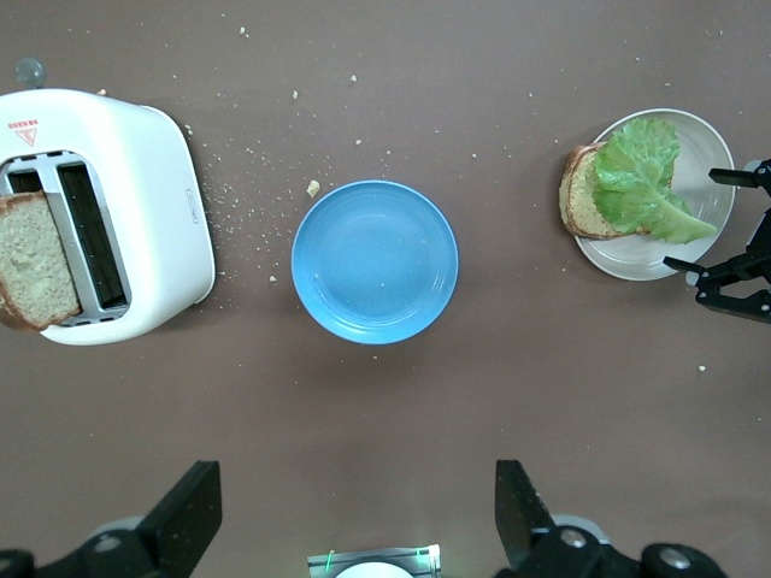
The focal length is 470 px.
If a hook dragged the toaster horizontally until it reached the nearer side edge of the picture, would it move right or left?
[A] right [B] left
B
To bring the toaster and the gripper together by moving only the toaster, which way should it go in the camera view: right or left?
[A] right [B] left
A
